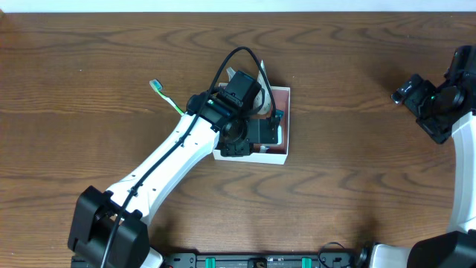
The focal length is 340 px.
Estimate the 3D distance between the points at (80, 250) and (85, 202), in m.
0.082
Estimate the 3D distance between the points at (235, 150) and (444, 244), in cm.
40.3
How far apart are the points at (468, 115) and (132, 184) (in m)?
0.474
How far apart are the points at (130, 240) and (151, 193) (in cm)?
6.5
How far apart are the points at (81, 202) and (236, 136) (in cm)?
31.9
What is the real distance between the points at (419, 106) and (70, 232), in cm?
64.0
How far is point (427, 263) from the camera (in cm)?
44.4
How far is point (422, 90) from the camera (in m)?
0.664
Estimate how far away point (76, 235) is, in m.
0.444
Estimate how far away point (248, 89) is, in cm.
60.4
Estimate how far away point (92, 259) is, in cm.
44.8
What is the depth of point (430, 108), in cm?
61.8
